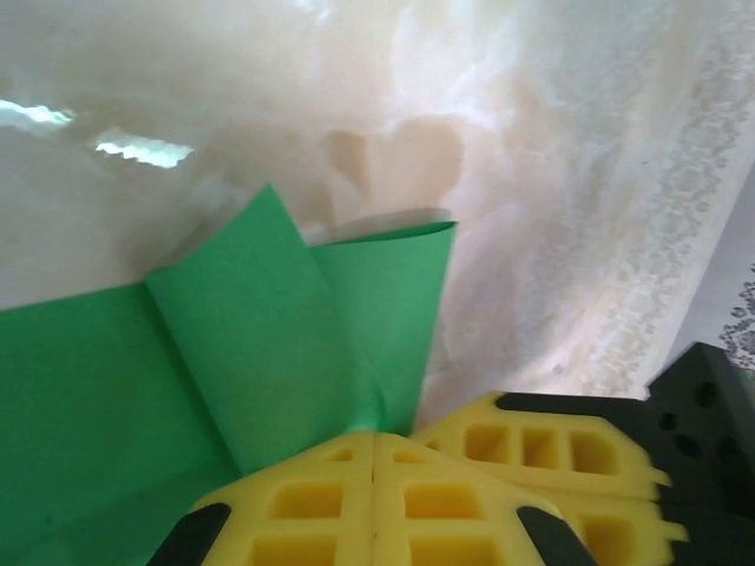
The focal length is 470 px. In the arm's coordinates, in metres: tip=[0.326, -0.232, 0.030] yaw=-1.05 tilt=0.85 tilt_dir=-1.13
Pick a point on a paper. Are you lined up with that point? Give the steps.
Paper: pixel (237, 342)
Where the gripper would land if lowered straight down: (333, 427)
Gap right in the image ≈ -0.020 m
Gap up in the image ≈ 0.035 m
Image right, in the arm's axes = (cos(yaw), sin(yaw)) = (cos(-1.05), sin(-1.05)) = (0.498, -0.867)
Image up, in the arm's axes = (-sin(yaw), cos(yaw)) = (0.867, 0.498)
Move = gap right × image right + gap up × image up = -0.020 × (0.498, -0.867) + 0.035 × (0.867, 0.498) = (0.020, 0.035) m
Goal = tip + move = (0.326, -0.232) + (0.020, 0.035) = (0.346, -0.197) m
Distance to move = √(0.020² + 0.035²) = 0.040 m
Lined up (within 0.02 m)? 0.040 ≥ 0.02, so no
